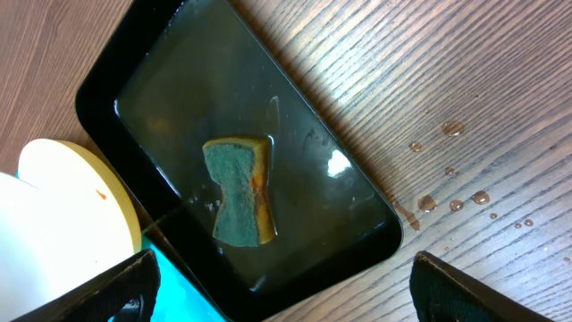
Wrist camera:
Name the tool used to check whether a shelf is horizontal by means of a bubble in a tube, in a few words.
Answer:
A spirit level
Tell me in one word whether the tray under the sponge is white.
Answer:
Black
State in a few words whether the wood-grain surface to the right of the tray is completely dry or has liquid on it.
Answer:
Spotted with liquid drops
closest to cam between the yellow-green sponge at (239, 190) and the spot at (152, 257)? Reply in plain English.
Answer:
Comparing the yellow-green sponge at (239, 190) with the spot at (152, 257), the nearer to the camera is the spot at (152, 257).
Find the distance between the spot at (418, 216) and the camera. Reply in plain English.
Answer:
From where the picture was taken, the spot at (418, 216) is about 23 cm away.
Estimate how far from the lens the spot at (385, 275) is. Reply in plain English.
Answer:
In camera coordinates, the spot at (385, 275) has a depth of 25 cm.
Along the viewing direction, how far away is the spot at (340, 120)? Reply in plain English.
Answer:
From the lens, the spot at (340, 120) is about 23 cm away.
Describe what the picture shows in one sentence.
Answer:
A green and yellow sponge sits in a dark tray on a wood-grain surface, with drops of liquid to the right, white and yellowish items at the left, and dark gripper fingers at the bottom edge.
